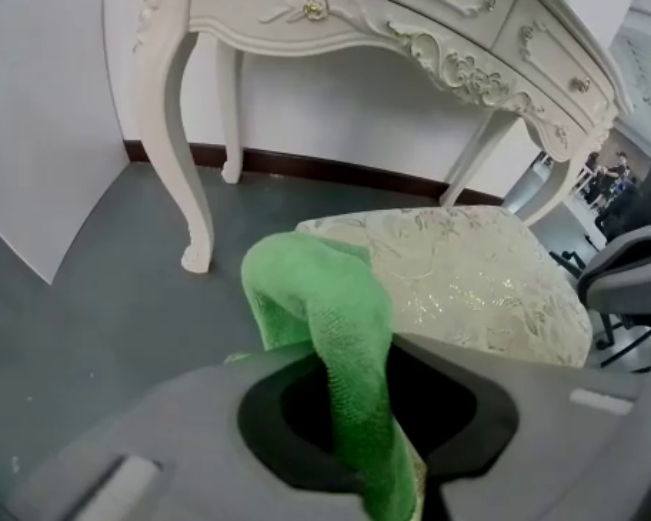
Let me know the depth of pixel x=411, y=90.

21.7 in or so.

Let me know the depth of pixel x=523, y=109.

8.6 in or so.

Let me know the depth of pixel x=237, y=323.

21.7 in or so.

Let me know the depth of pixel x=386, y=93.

22.5 in or so.

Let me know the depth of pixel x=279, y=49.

7.2 in or so.

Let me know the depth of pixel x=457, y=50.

6.8 in or so.

